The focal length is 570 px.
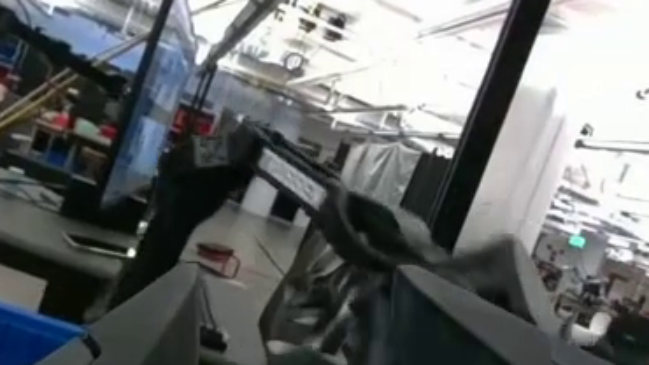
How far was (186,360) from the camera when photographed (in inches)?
3.46

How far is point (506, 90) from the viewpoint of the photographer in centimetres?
67.6

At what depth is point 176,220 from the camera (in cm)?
62.1

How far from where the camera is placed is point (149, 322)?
0.251 ft

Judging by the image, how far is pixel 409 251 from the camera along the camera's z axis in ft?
1.522

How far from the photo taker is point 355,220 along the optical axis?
48.4cm

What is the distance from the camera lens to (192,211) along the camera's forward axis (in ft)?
2.038

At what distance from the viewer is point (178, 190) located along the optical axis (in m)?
0.615

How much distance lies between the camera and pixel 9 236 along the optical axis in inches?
34.99
